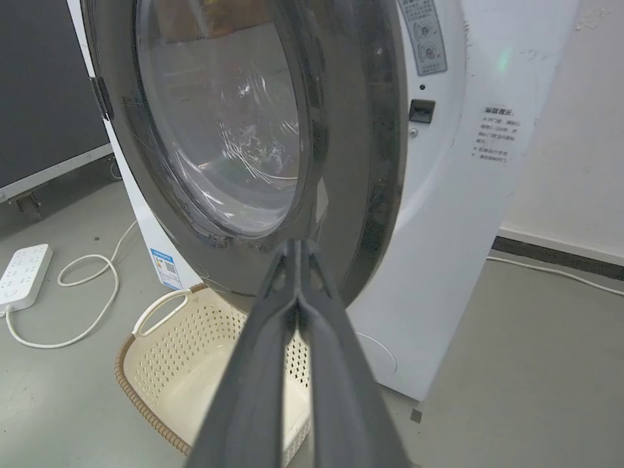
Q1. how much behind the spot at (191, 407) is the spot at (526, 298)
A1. 22.6cm

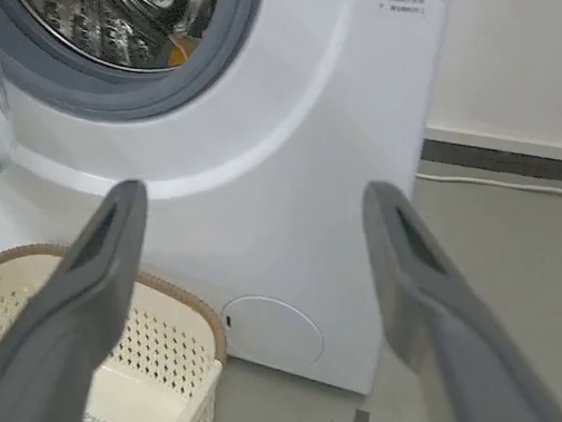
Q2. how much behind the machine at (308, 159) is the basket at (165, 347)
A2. 15.5cm

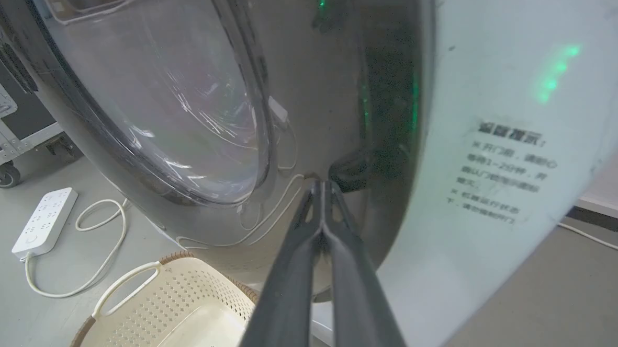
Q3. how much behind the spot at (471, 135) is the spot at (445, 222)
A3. 3.2cm

